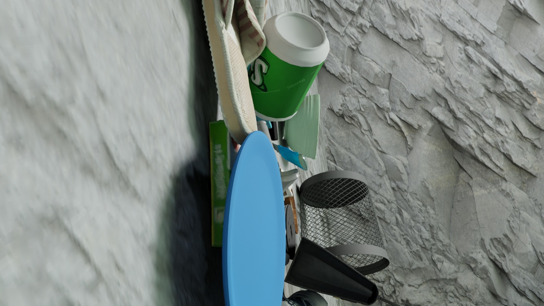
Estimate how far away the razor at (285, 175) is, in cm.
60.3
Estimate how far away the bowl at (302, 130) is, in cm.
90.0
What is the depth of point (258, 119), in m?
0.626
